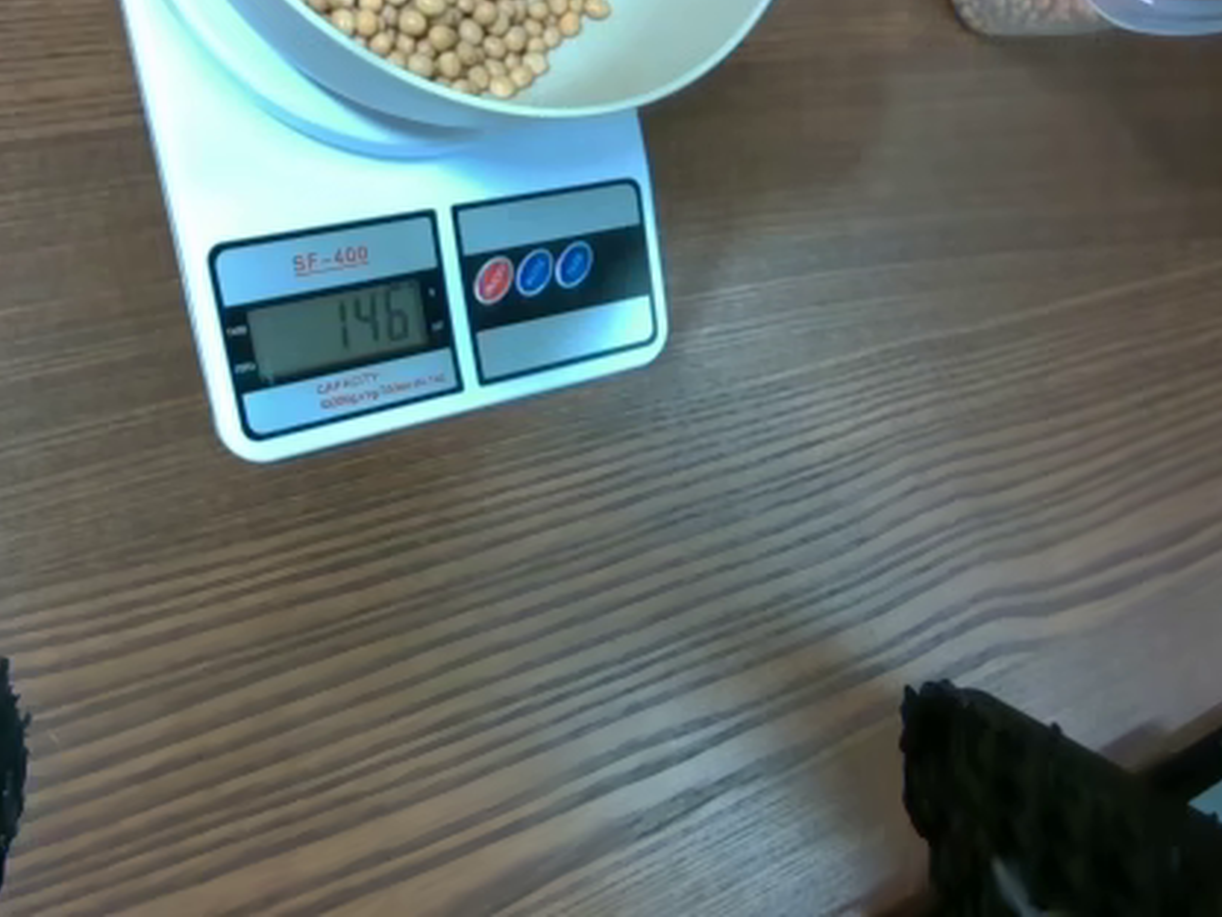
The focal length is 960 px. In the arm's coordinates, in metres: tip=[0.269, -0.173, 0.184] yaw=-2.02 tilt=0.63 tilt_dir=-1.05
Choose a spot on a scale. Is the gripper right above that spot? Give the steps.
Scale: at (421, 260)
Where the gripper would land: (221, 537)
Error right in the image ≈ 0.053 m
Error up in the image ≈ 0.082 m
Image right, in the arm's axes = (cos(yaw), sin(yaw)) = (cos(-2.02), sin(-2.02)) = (-0.434, -0.901)
Image up, in the arm's axes = (-sin(yaw), cos(yaw)) = (0.901, -0.434)
Move = error right × image right + error up × image up = 0.053 × (-0.434, -0.901) + 0.082 × (0.901, -0.434) = (0.051, -0.083) m
New position = tip + move = (0.269, -0.173) + (0.051, -0.083) = (0.320, -0.256) m
Distance to move = √(0.051² + (-0.083)²) = 0.097 m
Lined up (within 0.02 m)? 0.097 ≥ 0.02, so no
